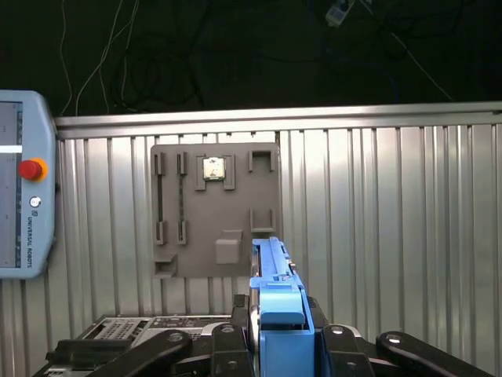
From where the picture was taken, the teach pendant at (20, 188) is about 48.1 centimeters away.
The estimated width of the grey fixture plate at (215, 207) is 20.6 centimeters.
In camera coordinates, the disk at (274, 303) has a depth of 11.7 centimeters.
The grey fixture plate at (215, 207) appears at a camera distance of 50.6 centimeters.
